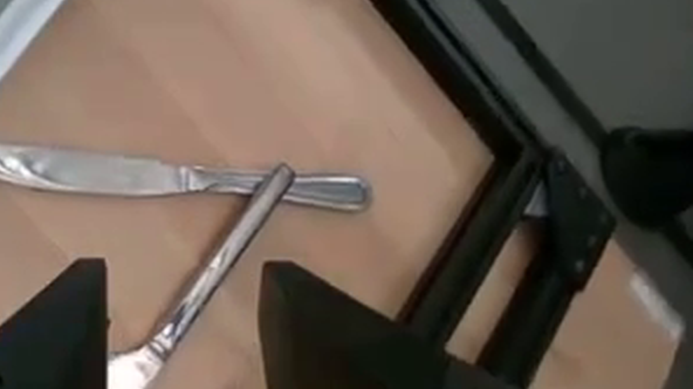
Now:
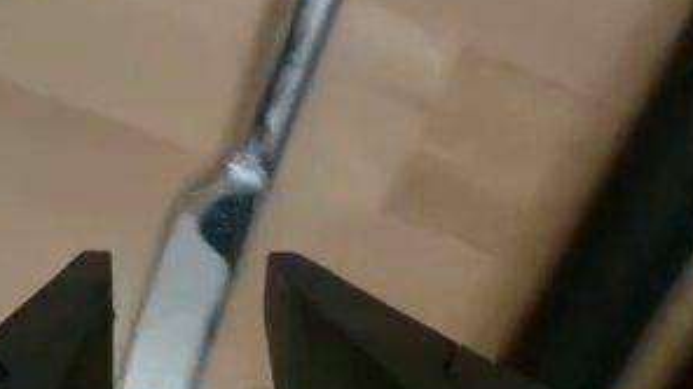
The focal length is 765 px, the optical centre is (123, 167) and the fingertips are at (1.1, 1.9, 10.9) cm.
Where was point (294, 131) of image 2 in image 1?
[183, 339]
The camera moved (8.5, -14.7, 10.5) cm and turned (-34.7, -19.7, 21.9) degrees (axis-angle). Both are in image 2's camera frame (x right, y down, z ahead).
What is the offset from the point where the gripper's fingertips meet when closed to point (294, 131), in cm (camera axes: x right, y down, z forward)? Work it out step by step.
In image 1: (183, 339)
Lens distortion: small
With the camera's turn undone = (183, 339) rotated by (34.7, 19.7, -21.9) degrees = (455, -245)
Parallax in y = -245 − 131 = -376 px
Pixels from centre = -245 − 167 = -412 px
Depth = (focal length × move down − pixels from centre × move ahead) / parallax = (765 × (-14.7) − (-412) × 10.5) / (-376) = (-11245.5 − (-4326)) / (-376) = -6919.5 / (-376) = 18.4 cm
Right of the camera = (x − centre x) × depth / focal length = (294 − 123) × 18.4 / 765 = 4.1 cm
Down from the camera = (y − centre y) × depth / focal length = (131 − 167) × 18.4 / 765 = -0.9 cm
Offset = (right, down, depth) − fingertips = (4.1, -0.9, 18.4) − (1.1, 1.9, 10.9) = (3.0, -2.8, 7.5) cm
Between the fingers? no
